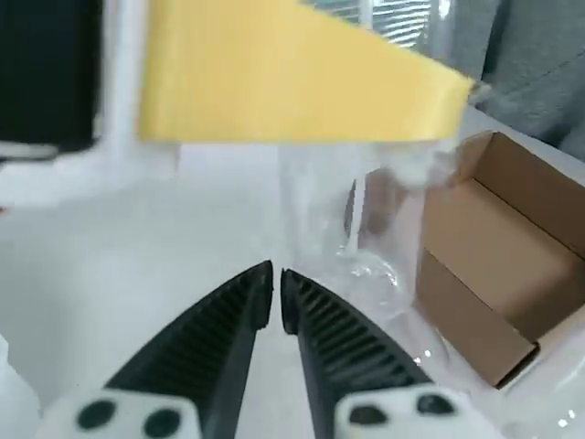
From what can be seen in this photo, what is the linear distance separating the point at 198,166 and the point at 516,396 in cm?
31.0

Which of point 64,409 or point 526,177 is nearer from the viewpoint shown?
point 64,409

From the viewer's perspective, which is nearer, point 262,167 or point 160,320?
point 160,320

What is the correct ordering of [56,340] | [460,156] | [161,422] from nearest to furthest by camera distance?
[161,422] < [56,340] < [460,156]

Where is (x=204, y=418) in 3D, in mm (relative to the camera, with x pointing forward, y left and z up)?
(76, 18, -37)

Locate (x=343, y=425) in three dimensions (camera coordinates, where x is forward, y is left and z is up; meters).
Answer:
(0.071, -0.007, -0.035)

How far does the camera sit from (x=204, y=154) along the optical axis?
0.407 metres

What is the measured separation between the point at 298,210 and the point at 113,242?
0.149 m

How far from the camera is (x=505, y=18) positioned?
16.33 inches

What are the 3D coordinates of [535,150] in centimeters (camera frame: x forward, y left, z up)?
(44.8, -25.3, 7.5)

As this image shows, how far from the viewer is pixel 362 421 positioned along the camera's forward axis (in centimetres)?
7.3

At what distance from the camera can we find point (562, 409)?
24.6 centimetres

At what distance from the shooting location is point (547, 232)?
0.345m

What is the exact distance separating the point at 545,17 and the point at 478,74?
0.095 m

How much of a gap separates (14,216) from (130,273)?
0.371ft

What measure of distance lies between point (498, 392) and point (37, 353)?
0.277 metres

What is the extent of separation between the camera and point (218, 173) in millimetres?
387

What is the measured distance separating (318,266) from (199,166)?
6.26 inches

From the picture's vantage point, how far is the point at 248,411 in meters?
0.231

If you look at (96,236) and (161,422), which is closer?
(161,422)

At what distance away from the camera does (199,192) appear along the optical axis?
366 mm

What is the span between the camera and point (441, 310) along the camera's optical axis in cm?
26.0

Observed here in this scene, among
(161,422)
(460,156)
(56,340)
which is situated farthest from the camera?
(460,156)
